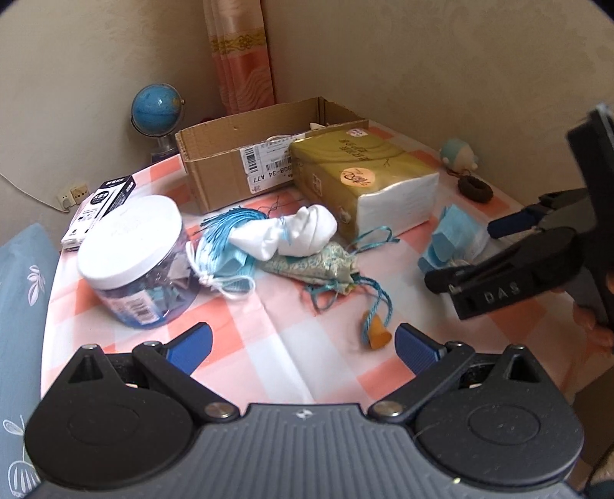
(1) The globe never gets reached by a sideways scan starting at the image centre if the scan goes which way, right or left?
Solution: right
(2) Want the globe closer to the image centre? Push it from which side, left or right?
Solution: left
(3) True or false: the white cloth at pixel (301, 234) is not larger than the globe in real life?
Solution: true
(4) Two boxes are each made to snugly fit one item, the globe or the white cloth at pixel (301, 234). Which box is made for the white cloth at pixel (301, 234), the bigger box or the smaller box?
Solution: the smaller box
